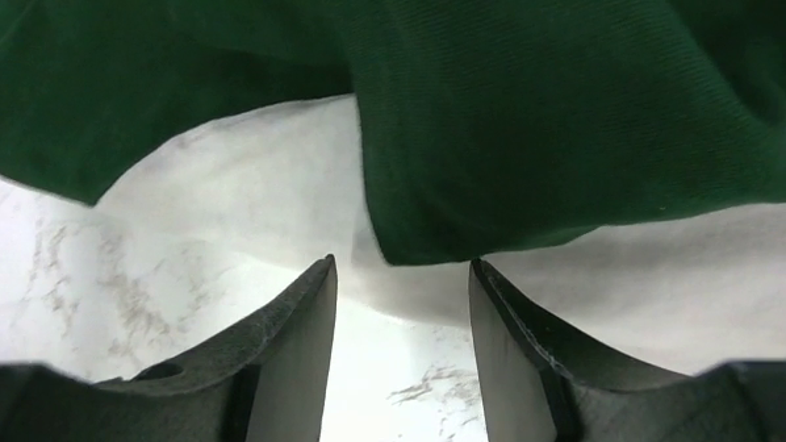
**Question:** left/right distance from the fingertips to the dark green t-shirt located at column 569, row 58
Report lengths in centimeters. Positive means right.
**Answer:** +3.1

